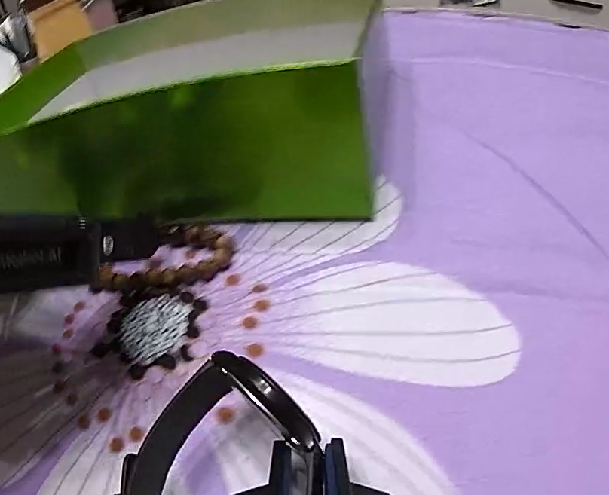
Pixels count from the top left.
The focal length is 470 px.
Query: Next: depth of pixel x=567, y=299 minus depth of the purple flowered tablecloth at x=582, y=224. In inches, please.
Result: About -1.2 inches
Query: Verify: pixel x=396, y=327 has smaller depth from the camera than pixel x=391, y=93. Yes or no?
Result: Yes
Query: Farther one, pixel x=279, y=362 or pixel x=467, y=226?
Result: Pixel x=467, y=226
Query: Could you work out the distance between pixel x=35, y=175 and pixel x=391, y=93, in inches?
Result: About 9.0 inches
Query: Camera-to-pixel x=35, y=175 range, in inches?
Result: About 8.4 inches
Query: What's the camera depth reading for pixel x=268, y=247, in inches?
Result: About 8.0 inches
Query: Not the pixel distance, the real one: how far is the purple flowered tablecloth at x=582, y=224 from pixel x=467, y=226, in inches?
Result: About 2.2 inches
